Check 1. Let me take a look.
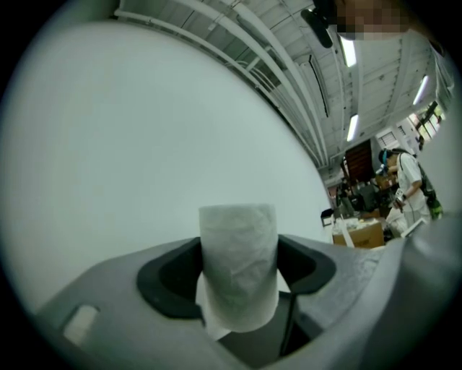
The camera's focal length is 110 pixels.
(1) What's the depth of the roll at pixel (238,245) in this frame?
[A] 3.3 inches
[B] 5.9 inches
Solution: A
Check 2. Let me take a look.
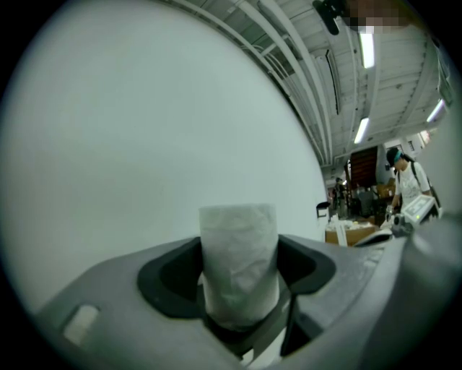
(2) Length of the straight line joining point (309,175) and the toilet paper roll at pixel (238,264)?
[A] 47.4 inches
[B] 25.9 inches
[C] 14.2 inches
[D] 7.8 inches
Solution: A
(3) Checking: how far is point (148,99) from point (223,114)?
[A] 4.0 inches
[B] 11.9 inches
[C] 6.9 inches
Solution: C
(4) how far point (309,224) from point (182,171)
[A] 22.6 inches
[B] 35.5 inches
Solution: B
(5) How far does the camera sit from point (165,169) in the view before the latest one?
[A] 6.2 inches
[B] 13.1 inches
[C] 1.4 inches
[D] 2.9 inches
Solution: A
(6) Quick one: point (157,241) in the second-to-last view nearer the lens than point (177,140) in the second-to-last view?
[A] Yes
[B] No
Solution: A
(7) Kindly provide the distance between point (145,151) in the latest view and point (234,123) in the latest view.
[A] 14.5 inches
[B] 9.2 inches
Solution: B
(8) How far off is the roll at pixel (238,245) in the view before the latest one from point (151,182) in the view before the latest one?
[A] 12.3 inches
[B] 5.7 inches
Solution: B
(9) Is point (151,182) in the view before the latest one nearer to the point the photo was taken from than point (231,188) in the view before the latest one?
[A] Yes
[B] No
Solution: A
